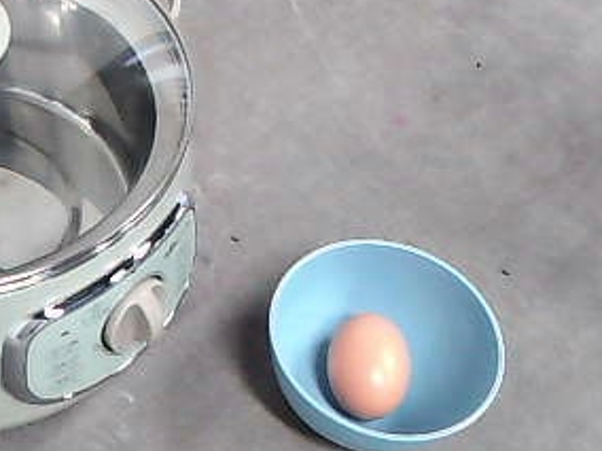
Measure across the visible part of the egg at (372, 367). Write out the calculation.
Real size ≈ 4.2 cm
Endpoints: (327, 367), (410, 367)
Size in pixels = 410 - 327 = 83 px
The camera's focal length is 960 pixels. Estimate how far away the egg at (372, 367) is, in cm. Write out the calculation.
Depth = focal length * real size / size in pixels = 960 * 4.2 / 83 = 48.6 cm
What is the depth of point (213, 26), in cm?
68.7
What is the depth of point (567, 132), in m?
0.655
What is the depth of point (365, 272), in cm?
51.7
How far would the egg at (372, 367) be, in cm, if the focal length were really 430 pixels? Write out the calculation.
Depth = focal length * real size / size in pixels = 430 * 4.2 / 83 = 21.8 cm
